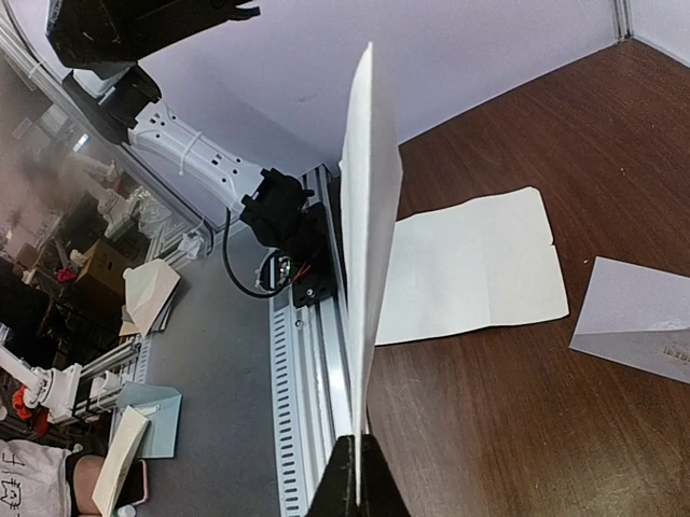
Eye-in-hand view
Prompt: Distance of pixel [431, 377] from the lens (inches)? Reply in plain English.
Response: Estimated at 14.5 inches.

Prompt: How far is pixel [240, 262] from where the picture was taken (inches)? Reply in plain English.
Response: That's 26.1 inches.

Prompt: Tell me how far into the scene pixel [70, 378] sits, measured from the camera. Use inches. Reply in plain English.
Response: The camera is 28.1 inches from pixel [70, 378].

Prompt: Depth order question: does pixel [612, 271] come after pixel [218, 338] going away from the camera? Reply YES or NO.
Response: NO.

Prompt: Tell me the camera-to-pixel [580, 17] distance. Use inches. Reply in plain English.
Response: 20.3 inches or so.

